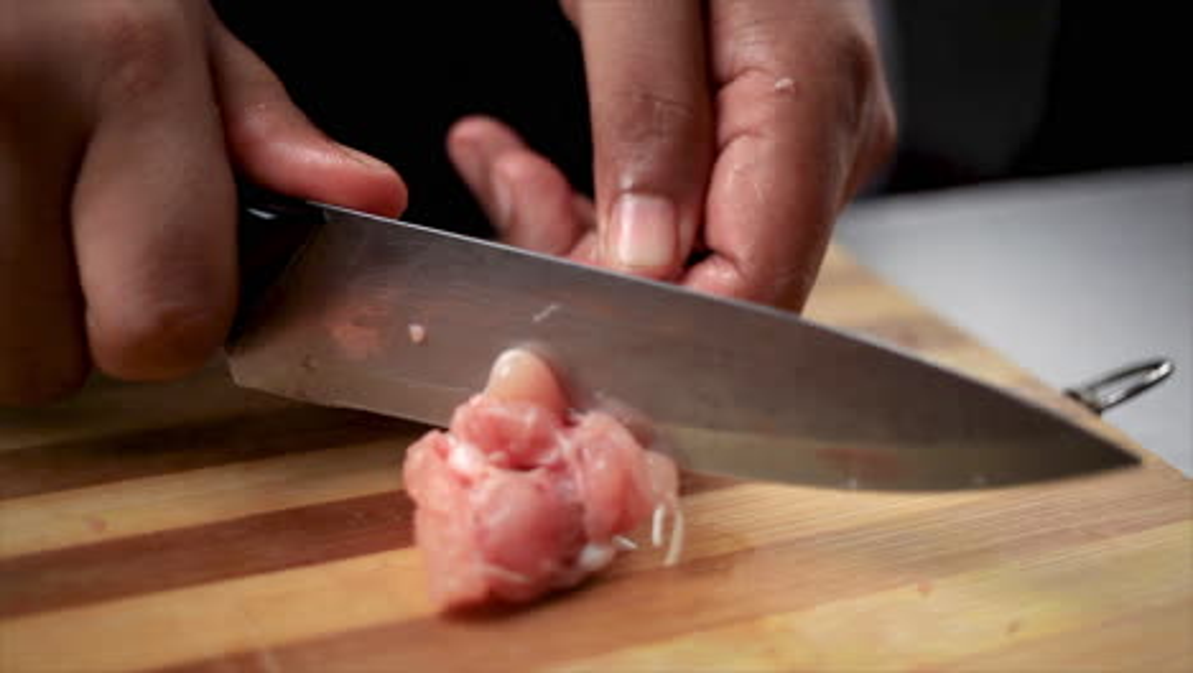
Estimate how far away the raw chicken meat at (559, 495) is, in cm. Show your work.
Edge pixels: (402, 480), (678, 480)
Physical size ≈ 5.0 cm
Apparent size = 678 − 402 = 276 px
Focal length ≈ 1670 px
Depth = focal length × physical size ÷ apparent size = 1670 × 5.0 ÷ 276 = 30.3 cm
